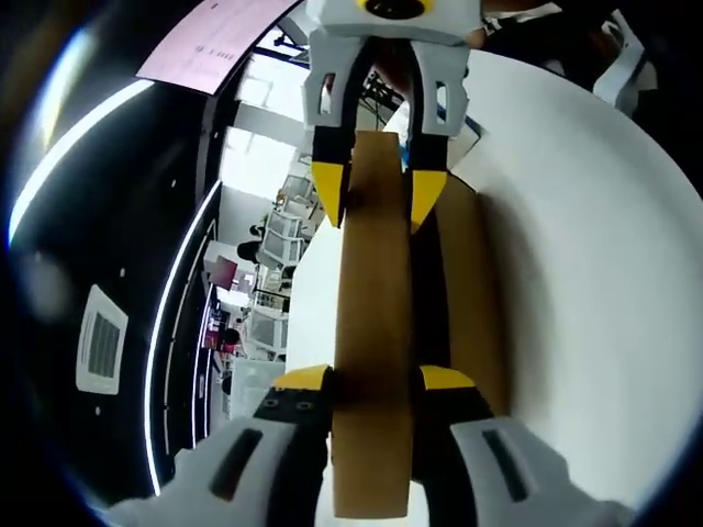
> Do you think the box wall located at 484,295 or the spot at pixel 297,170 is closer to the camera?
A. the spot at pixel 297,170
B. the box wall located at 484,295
B
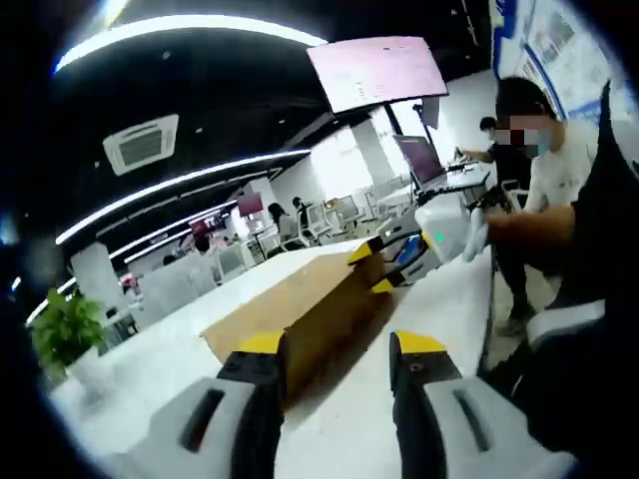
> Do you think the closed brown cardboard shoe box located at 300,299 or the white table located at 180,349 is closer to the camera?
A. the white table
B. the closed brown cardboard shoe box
B
